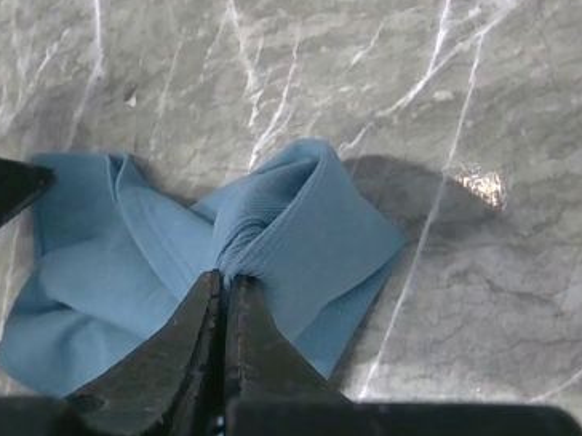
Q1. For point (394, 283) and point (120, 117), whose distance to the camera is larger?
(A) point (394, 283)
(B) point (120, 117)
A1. B

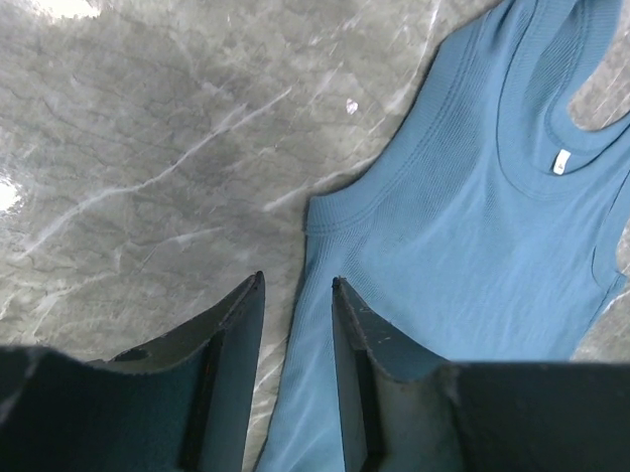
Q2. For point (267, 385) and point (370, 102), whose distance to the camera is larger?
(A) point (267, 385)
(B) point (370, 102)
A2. A

